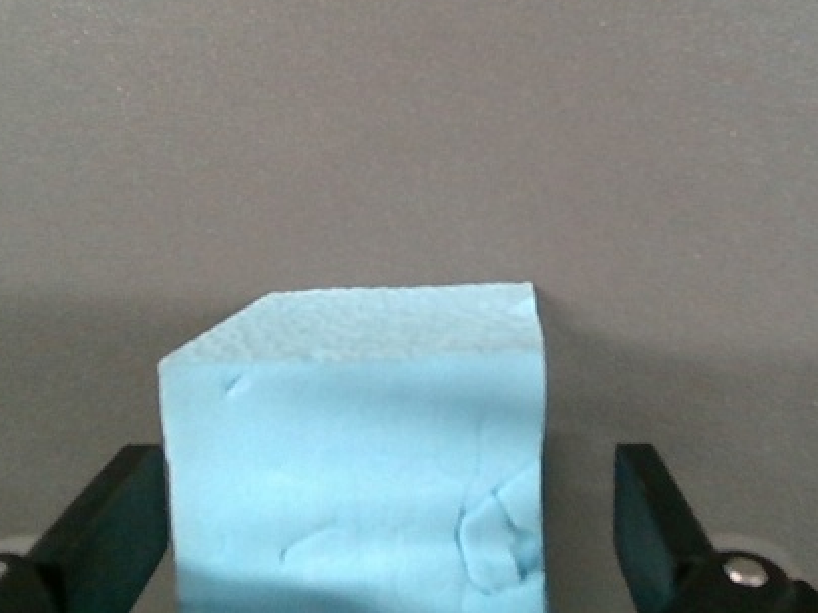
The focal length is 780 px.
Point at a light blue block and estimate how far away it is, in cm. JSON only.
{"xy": [354, 427], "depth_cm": 11.3}
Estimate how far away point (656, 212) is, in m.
0.166
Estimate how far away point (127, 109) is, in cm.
17.3
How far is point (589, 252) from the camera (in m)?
0.167
